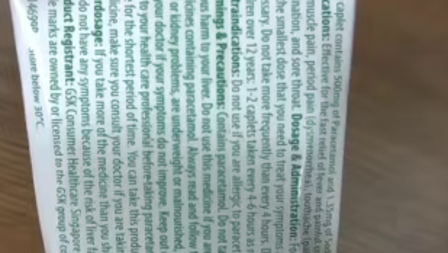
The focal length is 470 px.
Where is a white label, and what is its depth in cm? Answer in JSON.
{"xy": [184, 60], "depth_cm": 6.9}
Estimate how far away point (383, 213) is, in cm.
13.5
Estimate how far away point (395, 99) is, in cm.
13.0
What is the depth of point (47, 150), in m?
0.072
